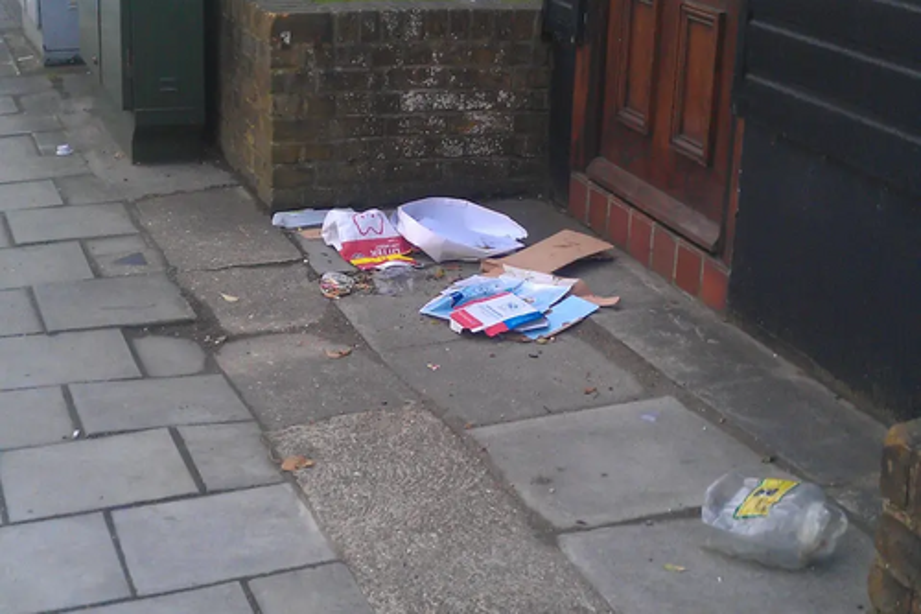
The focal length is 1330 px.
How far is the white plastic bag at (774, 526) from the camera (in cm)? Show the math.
Endpoints: (701, 507), (846, 531)
Actual span ≈ 39.9 cm
Span in pixels = sqrt((846 - 701)^2 + (531 - 507)^2) = 147 px
Depth = focal length * actual span / span in pixels = 1330 * 39.9 / 147 = 361.0 cm
